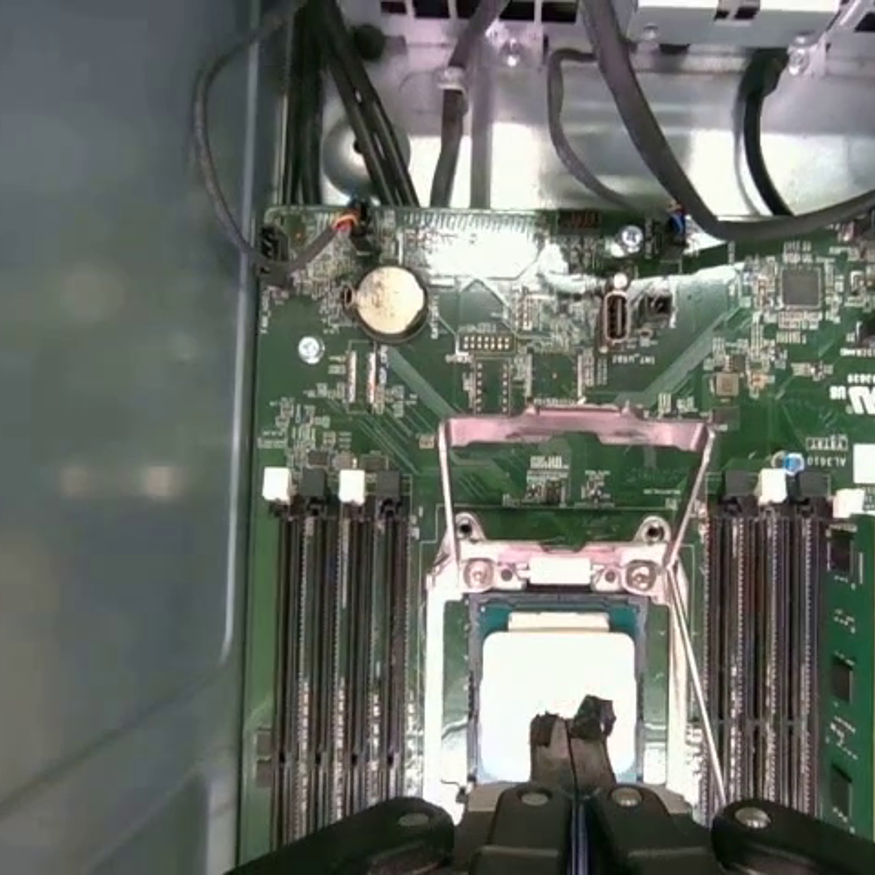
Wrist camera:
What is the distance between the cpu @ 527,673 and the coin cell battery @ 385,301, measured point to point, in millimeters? Estimated: 114 mm.
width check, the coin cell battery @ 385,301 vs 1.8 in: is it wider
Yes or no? No.
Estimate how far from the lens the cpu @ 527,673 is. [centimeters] Somewhere near 20.4 cm.
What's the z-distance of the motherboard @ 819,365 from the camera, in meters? Maybe 0.218 m.
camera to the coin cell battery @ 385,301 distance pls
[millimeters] Somewhere near 211 mm.
